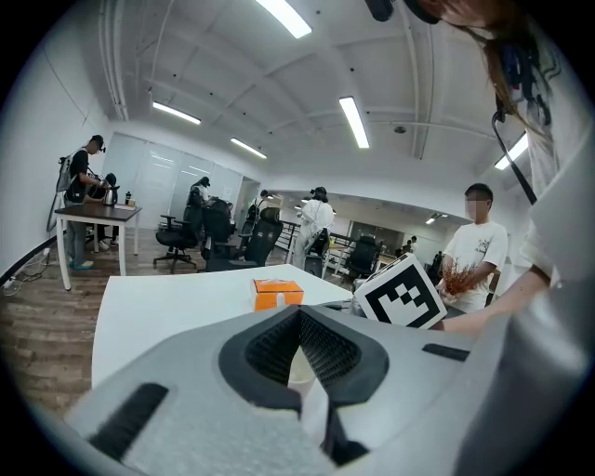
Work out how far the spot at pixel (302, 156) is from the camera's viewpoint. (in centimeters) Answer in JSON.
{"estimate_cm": 445}
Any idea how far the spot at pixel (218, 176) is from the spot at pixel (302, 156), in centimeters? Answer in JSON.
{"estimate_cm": 293}
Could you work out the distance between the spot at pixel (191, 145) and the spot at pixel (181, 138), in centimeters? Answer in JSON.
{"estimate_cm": 36}
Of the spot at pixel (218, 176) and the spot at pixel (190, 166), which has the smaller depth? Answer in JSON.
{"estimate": "spot at pixel (190, 166)"}
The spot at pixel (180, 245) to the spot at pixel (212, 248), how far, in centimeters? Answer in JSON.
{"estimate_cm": 59}
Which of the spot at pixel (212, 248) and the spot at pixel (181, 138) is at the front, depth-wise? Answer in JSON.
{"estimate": "spot at pixel (212, 248)"}
